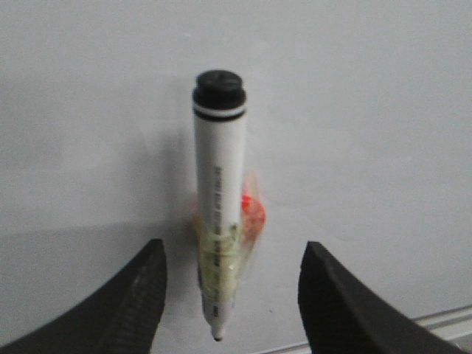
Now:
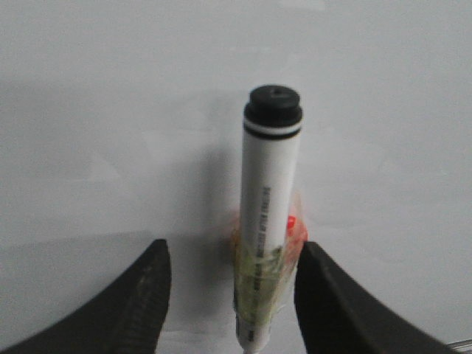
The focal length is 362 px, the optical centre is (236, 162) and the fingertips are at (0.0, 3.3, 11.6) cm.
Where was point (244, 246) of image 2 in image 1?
[203, 226]
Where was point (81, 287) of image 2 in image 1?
[55, 278]
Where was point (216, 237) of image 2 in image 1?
[178, 220]
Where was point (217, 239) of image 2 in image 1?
[179, 221]
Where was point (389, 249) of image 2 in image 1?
[348, 230]
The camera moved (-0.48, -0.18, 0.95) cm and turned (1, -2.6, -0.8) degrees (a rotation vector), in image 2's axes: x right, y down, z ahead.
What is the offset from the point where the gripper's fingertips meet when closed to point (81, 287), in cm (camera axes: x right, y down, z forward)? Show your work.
Match in image 1: (55, 278)
Lens distortion: small
Corrected for the turn = (55, 278) rotated by (-1, 2.6, 0.8) degrees = (73, 280)
Parallax in x = 73 - 81 = -8 px, too small to triangulate
Depth ≈ 13.5 cm
Right of the camera = (x - centre x) * depth / focal length = (81 - 236) * 13.5 / 362 = -5.8 cm
Down from the camera = (y - centre y) * depth / focal length = (287 - 162) * 13.5 / 362 = 4.7 cm
From the fingertips = (right, down, depth) - fingertips = (-5.8, 4.7, 13.5) - (0.0, 3.3, 11.6) = (-5.8, 1.4, 1.9) cm
Between the fingers? no
